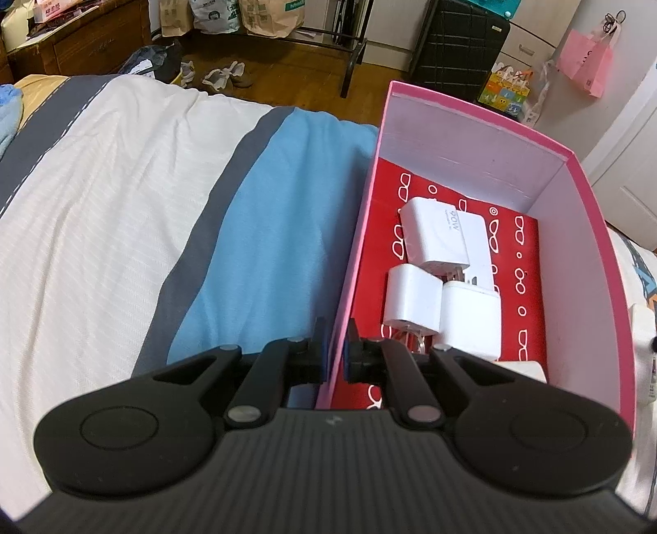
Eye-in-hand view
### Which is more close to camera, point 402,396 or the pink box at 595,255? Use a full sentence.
Comparing point 402,396 with the pink box at 595,255, the nearer to the camera is point 402,396.

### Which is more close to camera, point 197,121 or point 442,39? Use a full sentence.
Comparing point 197,121 with point 442,39, the nearer to the camera is point 197,121.

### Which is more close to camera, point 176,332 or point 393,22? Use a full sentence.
Comparing point 176,332 with point 393,22, the nearer to the camera is point 176,332.

